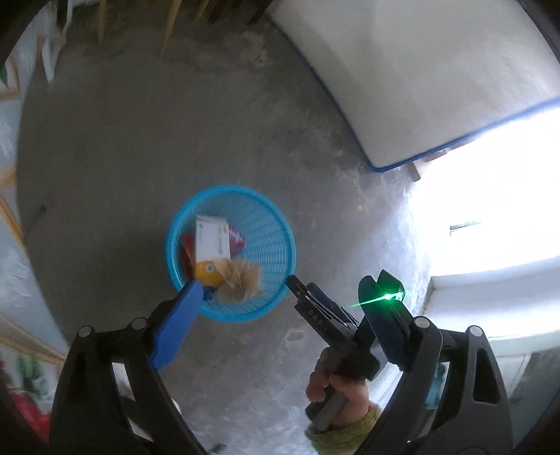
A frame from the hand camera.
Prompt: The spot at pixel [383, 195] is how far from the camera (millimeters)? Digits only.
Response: 1073

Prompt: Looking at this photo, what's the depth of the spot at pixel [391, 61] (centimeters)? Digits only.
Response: 70

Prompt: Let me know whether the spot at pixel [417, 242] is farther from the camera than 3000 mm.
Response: No

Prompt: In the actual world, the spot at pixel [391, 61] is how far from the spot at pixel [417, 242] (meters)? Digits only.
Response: 1.11

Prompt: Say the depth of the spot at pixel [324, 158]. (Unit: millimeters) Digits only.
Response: 869

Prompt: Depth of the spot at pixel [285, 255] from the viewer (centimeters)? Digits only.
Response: 45

